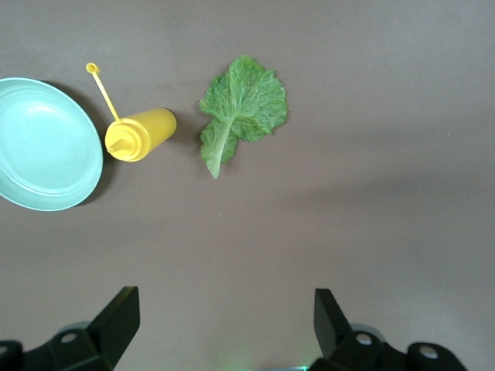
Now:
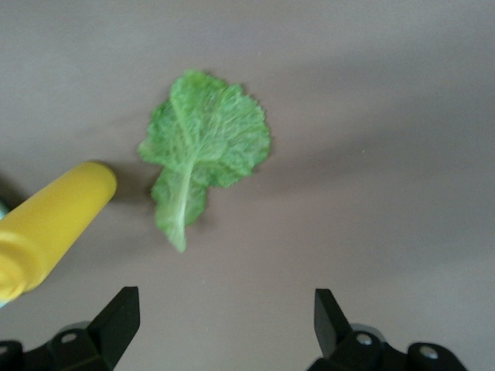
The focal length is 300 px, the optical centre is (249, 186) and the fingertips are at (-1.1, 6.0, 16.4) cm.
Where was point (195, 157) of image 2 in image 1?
[237, 113]
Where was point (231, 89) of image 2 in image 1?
[267, 72]
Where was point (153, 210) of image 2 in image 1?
[199, 148]
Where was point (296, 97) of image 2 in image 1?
[308, 86]
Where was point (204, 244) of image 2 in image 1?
[227, 182]
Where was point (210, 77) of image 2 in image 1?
[255, 63]
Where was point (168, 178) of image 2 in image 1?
[215, 126]
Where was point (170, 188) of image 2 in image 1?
[215, 133]
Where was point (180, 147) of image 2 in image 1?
[227, 106]
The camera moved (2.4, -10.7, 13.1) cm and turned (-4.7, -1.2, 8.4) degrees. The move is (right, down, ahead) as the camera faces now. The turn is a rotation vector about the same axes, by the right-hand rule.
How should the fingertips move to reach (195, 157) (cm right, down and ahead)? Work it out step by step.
Same point in image 1: (237, 113)
Lens distortion: small
Corrected for the turn = (237, 113) rotated by (4.7, 1.2, -8.4) degrees = (230, 89)
Disparity in y = 89 − 157 = -68 px
Pixels from centre = 89 − 186 = -97 px
Depth = (focal length × move down − pixels from centre × move ahead) / disparity = (300 × (-10.7) − (-97) × 13.1) / (-68) = (-3210 − (-1270.7)) / (-68) = -1939.3 / (-68) = 28.5 cm
Right of the camera = (x − centre x) × depth / focal length = (195 − 249) × 28.5 / 300 = -5.1 cm
Down from the camera = (y − centre y) × depth / focal length = (157 − 186) × 28.5 / 300 = -2.8 cm
Offset = (right, down, depth) − fingertips = (-5.1, -2.8, 28.5) − (-1.1, 6.0, 16.4) = (-4.0, -8.8, 12.1) cm
Between the fingers? no
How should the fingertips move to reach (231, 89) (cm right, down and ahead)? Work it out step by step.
Same point in image 1: (267, 72)
Lens distortion: small
Corrected for the turn = (267, 72) rotated by (4.7, 1.2, -8.4) degrees = (255, 41)
Disparity in y = 41 − 89 = -48 px
Pixels from centre = 41 − 186 = -145 px
Depth = (focal length × move down − pixels from centre × move ahead) / disparity = (300 × (-10.7) − (-145) × 13.1) / (-48) = (-3210 − (-1899.5)) / (-48) = -1310.5 / (-48) = 27.3 cm
Right of the camera = (x − centre x) × depth / focal length = (231 − 249) × 27.3 / 300 = -1.6 cm
Down from the camera = (y − centre y) × depth / focal length = (89 − 186) × 27.3 / 300 = -8.8 cm
Offset = (right, down, depth) − fingertips = (-1.6, -8.8, 27.3) − (-1.1, 6.0, 16.4) = (-0.5, -14.8, 10.9) cm
Between the fingers? no
